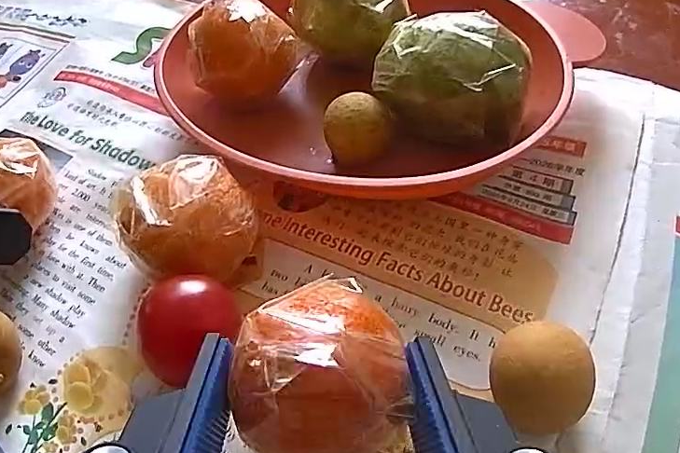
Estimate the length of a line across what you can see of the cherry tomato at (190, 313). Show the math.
Actual size: about 2.8 cm
Endpoints: (143, 357), (222, 284)
Size in pixels = sqrt((222 - 143)^2 + (357 - 284)^2) = 108 px
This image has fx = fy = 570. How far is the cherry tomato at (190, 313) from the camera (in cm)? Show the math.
Depth = focal length * actual size / size in pixels = 570 * 2.8 / 108 = 14.8 cm
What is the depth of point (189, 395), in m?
0.096
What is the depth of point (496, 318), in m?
0.150
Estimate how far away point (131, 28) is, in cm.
27.7
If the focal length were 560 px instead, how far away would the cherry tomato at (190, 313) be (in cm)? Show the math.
Depth = focal length * actual size / size in pixels = 560 * 2.8 / 108 = 14.5 cm
